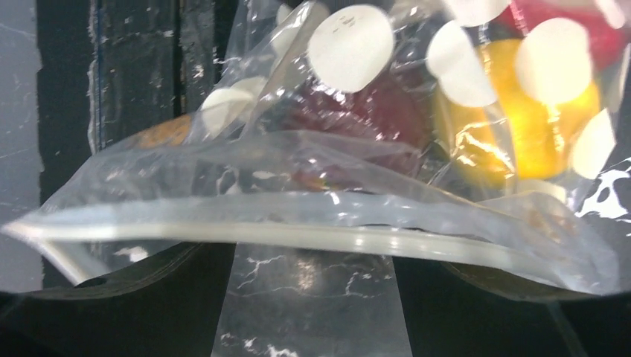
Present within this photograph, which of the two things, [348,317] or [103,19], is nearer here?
[348,317]

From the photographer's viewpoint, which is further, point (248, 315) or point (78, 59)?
point (78, 59)

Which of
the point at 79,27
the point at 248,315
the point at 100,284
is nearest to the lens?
the point at 100,284

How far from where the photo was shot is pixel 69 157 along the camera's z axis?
9.84 inches

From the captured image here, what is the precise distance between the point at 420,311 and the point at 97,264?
25.1 cm

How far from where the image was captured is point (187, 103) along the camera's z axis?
24.0 cm

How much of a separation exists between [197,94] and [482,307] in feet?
0.754

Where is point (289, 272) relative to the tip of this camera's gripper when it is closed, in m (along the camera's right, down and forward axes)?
(-0.016, 0.043, 0.070)

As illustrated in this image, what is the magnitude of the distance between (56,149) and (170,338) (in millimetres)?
247

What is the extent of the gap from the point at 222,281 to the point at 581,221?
0.657ft

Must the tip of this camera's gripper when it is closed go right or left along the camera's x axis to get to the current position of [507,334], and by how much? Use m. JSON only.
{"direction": "right", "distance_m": 0.037}

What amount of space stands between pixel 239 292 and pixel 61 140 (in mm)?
186

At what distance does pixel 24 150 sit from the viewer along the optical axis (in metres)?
0.259

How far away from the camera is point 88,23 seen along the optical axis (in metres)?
0.246

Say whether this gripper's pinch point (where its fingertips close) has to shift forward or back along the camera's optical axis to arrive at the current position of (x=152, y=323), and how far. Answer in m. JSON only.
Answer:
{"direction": "back", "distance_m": 0.075}

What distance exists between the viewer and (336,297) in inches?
8.40

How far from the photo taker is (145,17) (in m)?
0.241

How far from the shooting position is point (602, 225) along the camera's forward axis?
0.184 m

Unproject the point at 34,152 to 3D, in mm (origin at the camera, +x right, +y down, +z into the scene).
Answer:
(-226, -24, 256)

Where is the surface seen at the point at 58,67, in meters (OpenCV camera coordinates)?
(-0.203, -0.090, 0.251)

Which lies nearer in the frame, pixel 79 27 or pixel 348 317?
pixel 348 317

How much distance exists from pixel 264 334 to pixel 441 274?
0.172 m

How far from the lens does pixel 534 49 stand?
0.414 ft

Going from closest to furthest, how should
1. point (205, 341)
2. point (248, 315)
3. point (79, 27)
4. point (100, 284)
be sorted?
point (100, 284), point (205, 341), point (248, 315), point (79, 27)

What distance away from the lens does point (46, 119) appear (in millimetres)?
254

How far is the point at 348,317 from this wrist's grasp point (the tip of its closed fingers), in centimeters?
9.8

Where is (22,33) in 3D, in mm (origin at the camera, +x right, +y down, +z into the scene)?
(-236, -119, 258)
